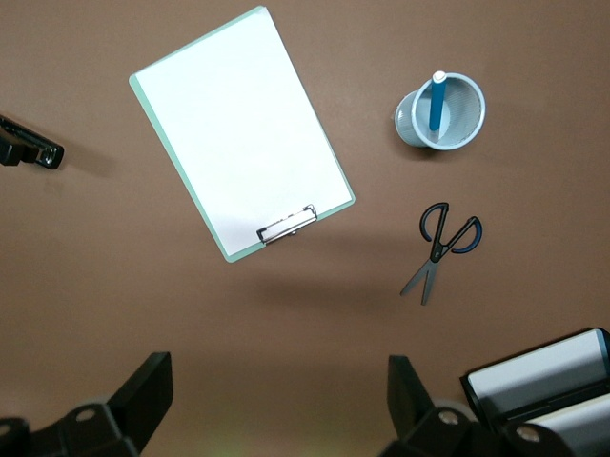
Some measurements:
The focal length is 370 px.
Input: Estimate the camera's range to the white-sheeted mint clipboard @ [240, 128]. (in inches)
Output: 21.2
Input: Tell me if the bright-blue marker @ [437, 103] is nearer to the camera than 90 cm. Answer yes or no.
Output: Yes.
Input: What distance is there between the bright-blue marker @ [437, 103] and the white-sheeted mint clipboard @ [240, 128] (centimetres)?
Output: 27.1
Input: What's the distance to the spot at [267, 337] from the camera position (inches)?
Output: 23.6
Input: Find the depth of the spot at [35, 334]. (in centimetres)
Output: 60.2
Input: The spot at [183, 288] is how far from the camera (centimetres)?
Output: 58.5
